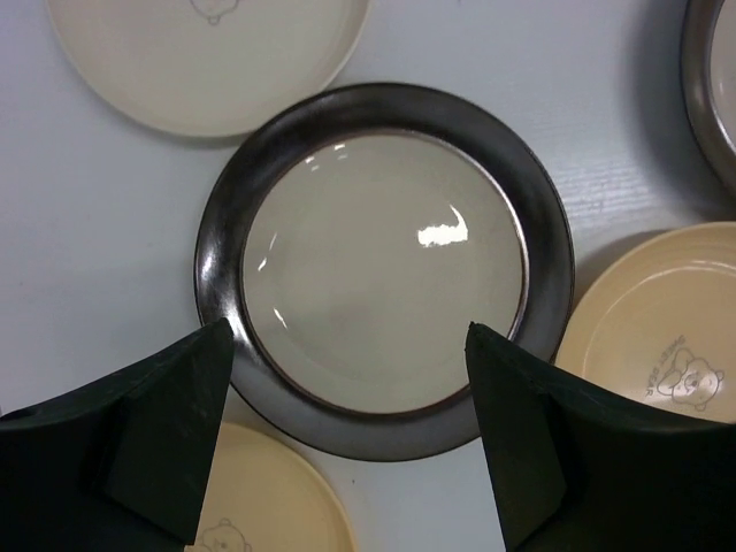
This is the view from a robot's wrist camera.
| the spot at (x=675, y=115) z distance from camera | 11.1 inches |
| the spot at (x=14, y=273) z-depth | 11.7 inches |
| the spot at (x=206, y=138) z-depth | 10.7 inches |
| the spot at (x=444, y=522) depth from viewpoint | 11.8 inches |
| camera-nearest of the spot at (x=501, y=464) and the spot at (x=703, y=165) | The spot at (x=501, y=464) |
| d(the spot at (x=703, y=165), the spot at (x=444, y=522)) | 11.2 inches |
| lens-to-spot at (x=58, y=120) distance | 11.4 inches |
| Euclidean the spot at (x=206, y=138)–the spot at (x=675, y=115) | 11.5 inches |
